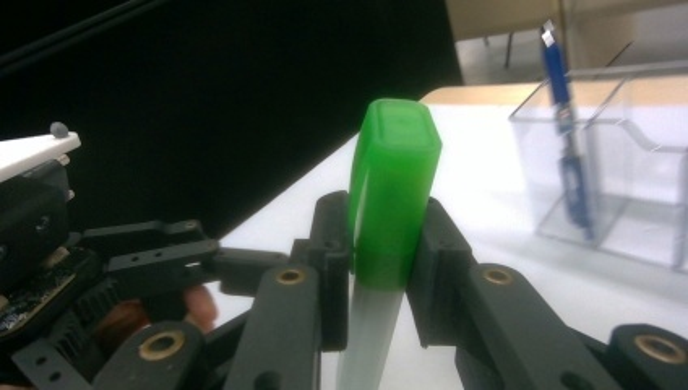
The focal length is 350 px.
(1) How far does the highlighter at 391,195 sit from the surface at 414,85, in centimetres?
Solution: 133.2 cm
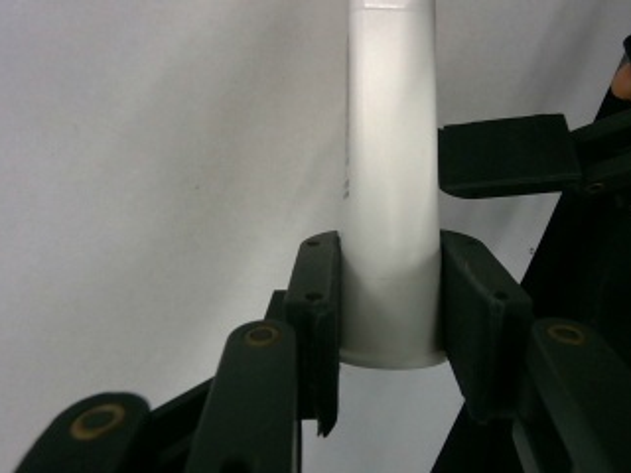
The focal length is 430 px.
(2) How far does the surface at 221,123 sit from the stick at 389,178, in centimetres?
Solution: 11.4 cm
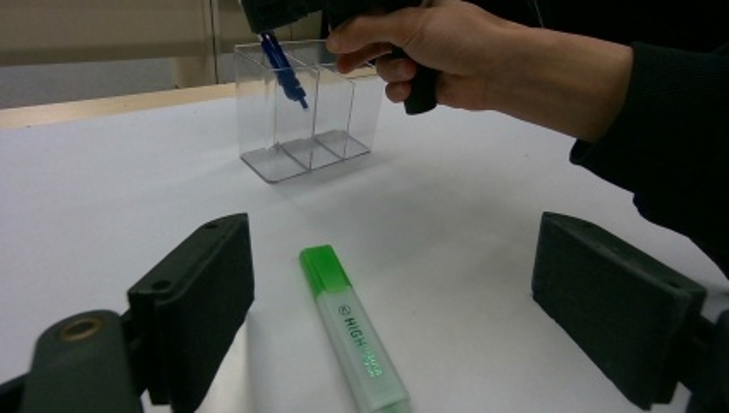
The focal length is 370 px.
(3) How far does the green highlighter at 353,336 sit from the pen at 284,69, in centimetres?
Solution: 19.3 cm
